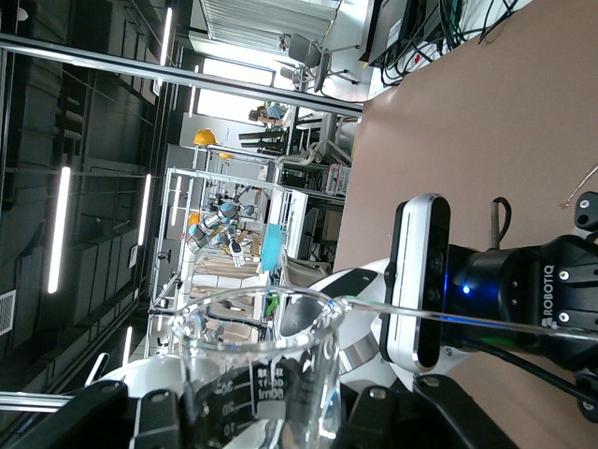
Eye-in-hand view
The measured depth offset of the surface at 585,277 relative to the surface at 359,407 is 108 millimetres.
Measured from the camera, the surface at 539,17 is 487 millimetres away.
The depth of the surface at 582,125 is 398 millimetres.
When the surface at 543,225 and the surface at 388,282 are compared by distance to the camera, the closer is the surface at 388,282.
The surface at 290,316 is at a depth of 141 millimetres.
